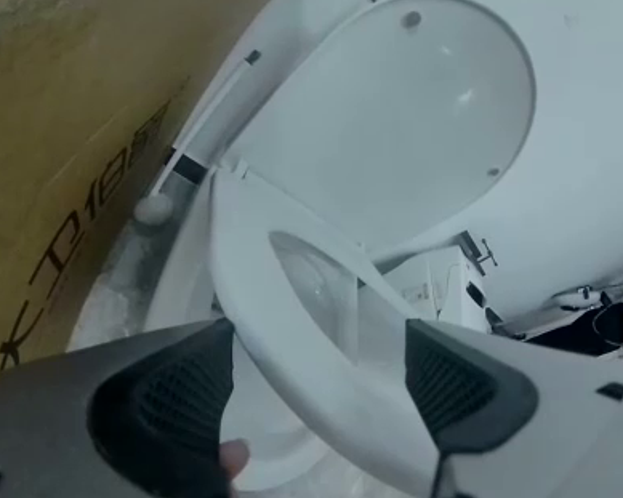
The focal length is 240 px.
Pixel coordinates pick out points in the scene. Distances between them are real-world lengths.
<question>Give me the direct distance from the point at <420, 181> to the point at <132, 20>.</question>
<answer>0.374 metres</answer>
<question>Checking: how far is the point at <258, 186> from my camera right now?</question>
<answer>0.338 metres</answer>
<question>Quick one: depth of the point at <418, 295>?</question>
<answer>0.809 metres</answer>
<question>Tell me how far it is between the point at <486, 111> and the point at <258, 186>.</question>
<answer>0.333 metres</answer>
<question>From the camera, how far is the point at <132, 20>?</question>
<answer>0.067 metres</answer>
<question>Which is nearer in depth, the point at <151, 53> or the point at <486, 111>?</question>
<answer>the point at <151, 53></answer>
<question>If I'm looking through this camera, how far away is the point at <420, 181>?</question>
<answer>0.340 metres</answer>
